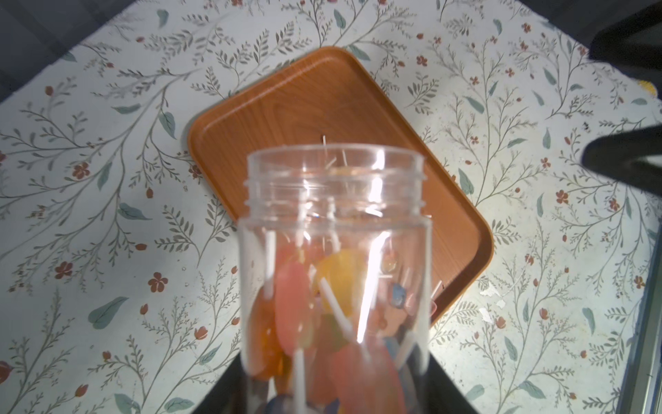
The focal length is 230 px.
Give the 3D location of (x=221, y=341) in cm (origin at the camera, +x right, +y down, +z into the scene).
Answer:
(-10.2, 11.8, 21.8)

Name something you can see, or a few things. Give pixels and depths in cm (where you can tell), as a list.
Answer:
- tray [304,107]: 27.8 cm
- jar [336,215]

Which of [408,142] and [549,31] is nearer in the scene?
[408,142]

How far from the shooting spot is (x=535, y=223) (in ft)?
0.953

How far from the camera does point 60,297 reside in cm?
20.7

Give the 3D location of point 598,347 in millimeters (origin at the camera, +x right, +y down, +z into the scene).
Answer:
(307, 151, 265)

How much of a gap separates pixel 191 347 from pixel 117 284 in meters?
0.088

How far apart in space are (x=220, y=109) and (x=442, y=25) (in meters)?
0.334

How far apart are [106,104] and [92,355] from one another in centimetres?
23.2

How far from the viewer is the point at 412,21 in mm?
335

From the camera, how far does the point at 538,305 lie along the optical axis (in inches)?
10.52

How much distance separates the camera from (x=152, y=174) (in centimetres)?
24.0

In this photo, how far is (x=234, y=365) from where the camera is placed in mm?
70

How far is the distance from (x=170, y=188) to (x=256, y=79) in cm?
15.3

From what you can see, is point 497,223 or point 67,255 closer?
point 67,255

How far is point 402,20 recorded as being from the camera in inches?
13.10

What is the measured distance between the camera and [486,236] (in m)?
0.267
